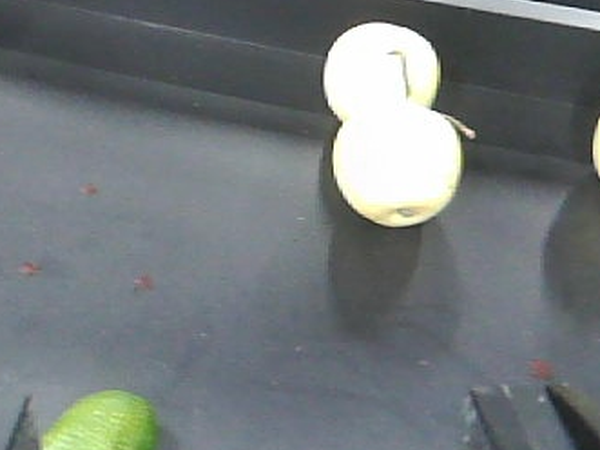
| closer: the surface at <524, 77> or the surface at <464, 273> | the surface at <464, 273> |
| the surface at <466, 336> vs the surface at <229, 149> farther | the surface at <229, 149> |
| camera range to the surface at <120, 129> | 67.3 centimetres |
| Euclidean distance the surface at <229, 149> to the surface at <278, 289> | 13.8 centimetres |
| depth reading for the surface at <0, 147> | 64.9 centimetres |
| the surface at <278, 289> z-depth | 57.6 centimetres |
